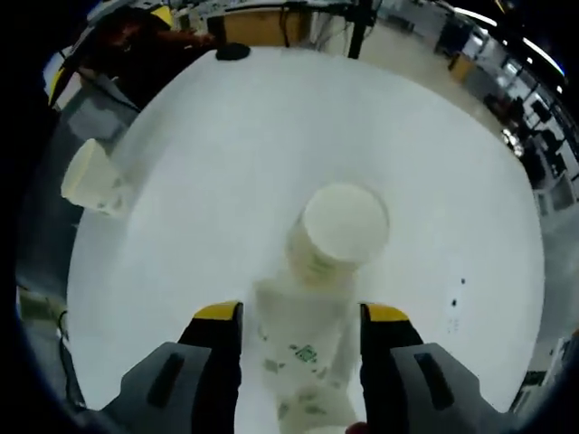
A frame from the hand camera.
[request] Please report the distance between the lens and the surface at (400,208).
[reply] The camera is 20.3 centimetres from the surface at (400,208).
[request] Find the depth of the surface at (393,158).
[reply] It's 22.8 centimetres away.
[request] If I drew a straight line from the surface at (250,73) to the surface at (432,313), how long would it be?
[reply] Straight line: 48.1 centimetres.
